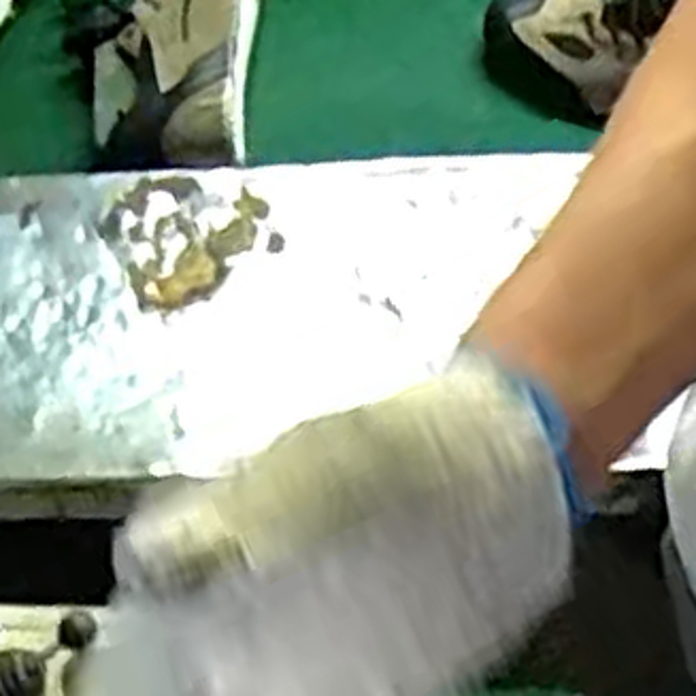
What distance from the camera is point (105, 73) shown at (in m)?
0.979

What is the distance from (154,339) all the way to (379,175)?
18.9cm

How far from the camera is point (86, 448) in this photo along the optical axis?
859 millimetres

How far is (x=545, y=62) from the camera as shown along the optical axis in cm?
100.7

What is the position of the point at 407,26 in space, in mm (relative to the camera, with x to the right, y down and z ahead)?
(47, -247, 1070)

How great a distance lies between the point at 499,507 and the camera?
346 millimetres

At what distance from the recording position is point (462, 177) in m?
0.936

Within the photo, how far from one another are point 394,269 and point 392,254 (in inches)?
0.39

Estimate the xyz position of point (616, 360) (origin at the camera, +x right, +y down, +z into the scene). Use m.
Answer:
(0.071, 0.003, 0.385)

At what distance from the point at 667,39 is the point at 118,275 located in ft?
1.764

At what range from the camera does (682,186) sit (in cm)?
40.2

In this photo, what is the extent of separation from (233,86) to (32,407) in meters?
0.269

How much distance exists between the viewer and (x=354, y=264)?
0.912 m

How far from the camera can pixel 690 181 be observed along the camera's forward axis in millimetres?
404

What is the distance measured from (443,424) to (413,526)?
0.98 inches

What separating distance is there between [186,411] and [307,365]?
0.266 feet

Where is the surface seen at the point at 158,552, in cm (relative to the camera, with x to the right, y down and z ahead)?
(-3.7, 3.9, 27.8)

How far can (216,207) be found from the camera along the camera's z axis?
36.88 inches
